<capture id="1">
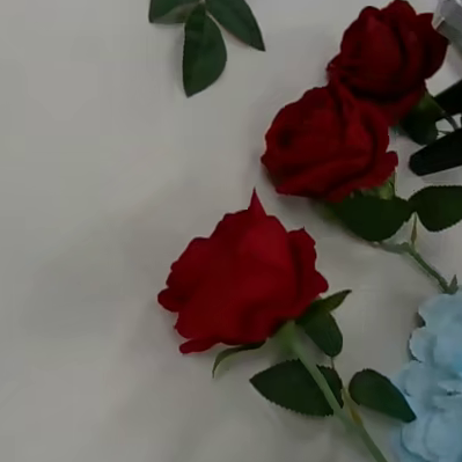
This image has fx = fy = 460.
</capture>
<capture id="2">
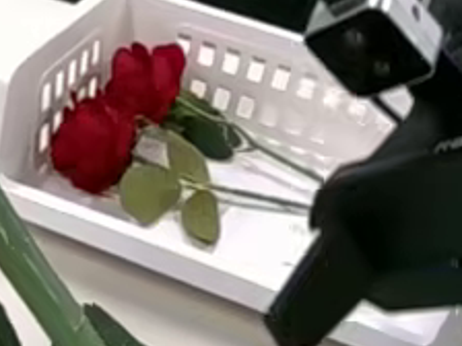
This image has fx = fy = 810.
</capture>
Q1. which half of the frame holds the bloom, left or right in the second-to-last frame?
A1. Right

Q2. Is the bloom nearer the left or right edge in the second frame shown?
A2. Left

